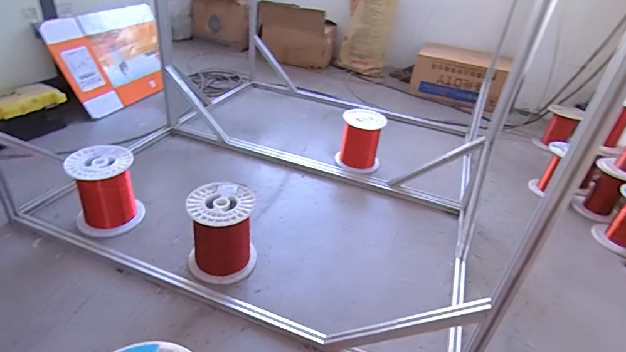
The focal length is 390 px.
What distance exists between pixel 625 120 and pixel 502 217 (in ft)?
2.259

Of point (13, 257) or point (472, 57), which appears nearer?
point (13, 257)

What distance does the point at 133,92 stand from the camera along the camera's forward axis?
2042mm

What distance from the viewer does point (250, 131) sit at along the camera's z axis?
2.066m

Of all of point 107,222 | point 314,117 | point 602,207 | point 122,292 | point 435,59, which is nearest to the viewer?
point 122,292

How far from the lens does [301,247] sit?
4.337 feet

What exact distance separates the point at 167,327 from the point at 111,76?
4.801 ft

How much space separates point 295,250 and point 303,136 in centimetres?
86.6

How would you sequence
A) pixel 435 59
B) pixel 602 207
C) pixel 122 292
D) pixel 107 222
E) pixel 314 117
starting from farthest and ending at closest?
pixel 435 59 > pixel 314 117 > pixel 602 207 > pixel 107 222 > pixel 122 292

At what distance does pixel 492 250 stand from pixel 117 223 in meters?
1.297

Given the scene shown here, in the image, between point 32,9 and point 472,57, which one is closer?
point 32,9

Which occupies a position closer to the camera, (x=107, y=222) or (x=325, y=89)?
(x=107, y=222)

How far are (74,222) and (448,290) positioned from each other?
124.6 centimetres

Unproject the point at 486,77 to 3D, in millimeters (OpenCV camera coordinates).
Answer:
(893, -509, 1987)

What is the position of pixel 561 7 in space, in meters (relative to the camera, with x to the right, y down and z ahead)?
(1.324, -0.900, 2.054)

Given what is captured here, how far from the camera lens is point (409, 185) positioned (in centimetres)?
162.9

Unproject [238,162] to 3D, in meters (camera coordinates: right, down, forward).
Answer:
(-0.332, -0.060, 1.710)

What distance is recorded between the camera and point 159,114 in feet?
6.343

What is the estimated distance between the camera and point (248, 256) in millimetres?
1206

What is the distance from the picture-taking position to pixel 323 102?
237.0 cm

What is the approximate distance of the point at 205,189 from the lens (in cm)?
115.4

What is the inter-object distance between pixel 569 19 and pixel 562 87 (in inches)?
13.88

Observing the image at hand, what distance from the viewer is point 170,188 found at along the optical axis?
1590 millimetres
